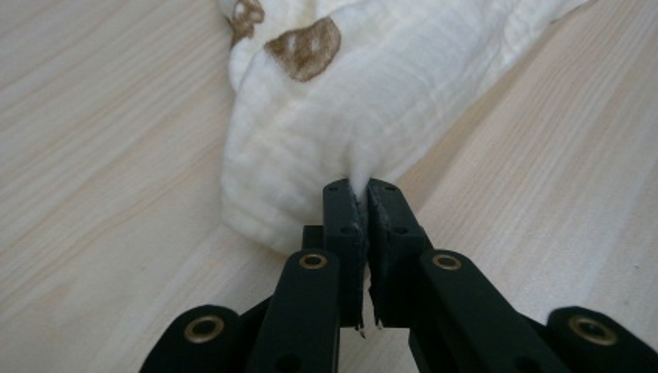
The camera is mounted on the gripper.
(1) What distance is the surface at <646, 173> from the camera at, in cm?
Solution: ~14 cm
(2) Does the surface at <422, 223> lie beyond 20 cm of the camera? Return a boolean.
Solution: False
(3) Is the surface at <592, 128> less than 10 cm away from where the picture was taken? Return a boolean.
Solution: False
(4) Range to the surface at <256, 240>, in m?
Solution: ~0.12 m
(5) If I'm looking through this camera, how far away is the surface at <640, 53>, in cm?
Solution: ~16 cm
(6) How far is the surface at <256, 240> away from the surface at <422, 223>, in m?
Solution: ~0.06 m
